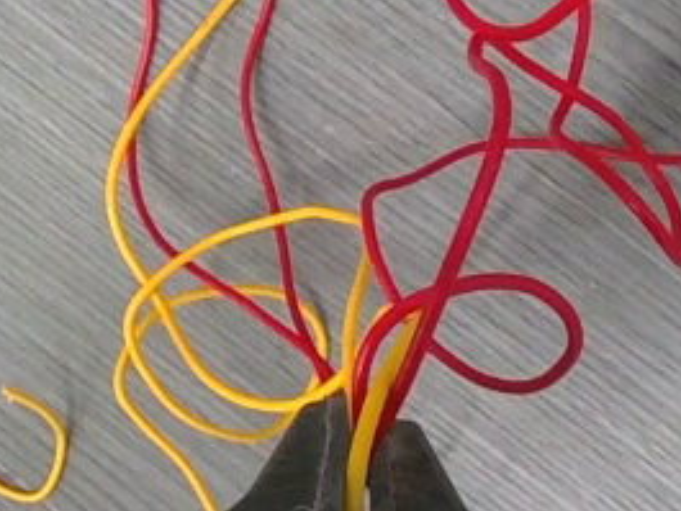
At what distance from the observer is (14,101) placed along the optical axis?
0.240 m

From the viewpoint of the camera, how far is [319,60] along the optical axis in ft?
0.707

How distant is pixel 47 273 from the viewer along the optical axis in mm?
251

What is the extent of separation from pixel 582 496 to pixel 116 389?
0.349 ft

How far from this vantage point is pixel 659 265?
8.12 inches

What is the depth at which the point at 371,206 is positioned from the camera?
221mm

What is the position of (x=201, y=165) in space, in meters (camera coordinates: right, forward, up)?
(-0.028, 0.231, 0.018)

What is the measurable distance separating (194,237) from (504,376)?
0.071 metres

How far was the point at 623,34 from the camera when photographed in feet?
0.644

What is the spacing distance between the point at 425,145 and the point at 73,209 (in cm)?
8.0

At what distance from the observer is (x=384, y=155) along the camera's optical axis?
0.218 meters

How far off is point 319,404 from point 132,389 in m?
0.118

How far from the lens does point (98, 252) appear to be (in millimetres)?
245

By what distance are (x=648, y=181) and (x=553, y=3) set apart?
36 millimetres

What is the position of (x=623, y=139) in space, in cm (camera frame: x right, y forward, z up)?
(5.2, 20.2, 2.1)

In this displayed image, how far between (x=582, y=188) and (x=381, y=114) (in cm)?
4.1

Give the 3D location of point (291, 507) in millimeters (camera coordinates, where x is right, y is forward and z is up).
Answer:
(-4, 104, -24)

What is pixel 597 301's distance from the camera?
8.37 inches
